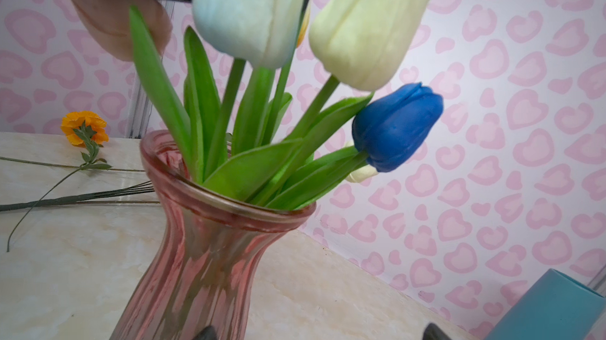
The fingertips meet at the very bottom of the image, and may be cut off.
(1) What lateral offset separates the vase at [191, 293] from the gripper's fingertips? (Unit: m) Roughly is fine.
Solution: Left: 0.07 m
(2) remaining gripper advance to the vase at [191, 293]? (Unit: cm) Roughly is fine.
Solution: 4 cm
